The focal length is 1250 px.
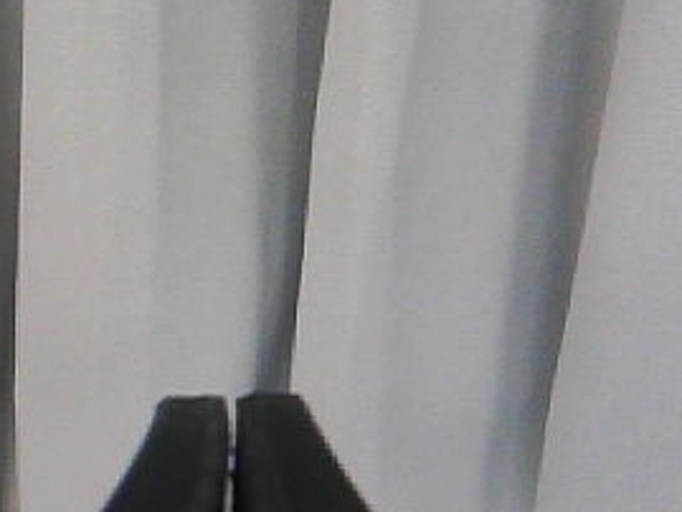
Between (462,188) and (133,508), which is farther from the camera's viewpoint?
(462,188)

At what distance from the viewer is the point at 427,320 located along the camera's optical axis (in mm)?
556

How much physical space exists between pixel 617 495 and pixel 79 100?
292 millimetres

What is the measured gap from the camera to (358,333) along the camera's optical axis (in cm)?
54.2

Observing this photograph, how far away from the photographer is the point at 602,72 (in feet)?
1.710

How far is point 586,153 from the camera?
1.779 feet

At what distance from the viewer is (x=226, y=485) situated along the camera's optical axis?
0.315 ft

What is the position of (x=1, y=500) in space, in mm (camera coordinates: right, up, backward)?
(-175, -126, -639)

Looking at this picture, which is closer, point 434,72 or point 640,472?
point 434,72

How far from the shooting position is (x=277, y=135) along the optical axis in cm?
53.9

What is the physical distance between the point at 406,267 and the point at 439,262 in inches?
0.59

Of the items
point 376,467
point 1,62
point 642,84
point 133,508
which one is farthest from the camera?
point 376,467

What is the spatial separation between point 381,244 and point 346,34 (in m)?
0.091

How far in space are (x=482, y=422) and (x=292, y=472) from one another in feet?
1.652

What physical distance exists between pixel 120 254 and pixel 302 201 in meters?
0.086

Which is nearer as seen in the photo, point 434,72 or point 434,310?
point 434,72

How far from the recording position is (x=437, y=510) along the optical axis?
608 millimetres

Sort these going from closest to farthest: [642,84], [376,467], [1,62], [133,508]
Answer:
[133,508] → [642,84] → [1,62] → [376,467]

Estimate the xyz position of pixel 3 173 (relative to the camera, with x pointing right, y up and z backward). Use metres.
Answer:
(-0.155, 0.038, -0.561)

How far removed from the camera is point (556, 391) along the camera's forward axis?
1.838ft

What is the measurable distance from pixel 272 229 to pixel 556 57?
14.3cm

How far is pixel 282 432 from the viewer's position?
0.105 meters

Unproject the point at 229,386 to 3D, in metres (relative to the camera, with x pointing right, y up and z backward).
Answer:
(-0.052, -0.061, -0.584)
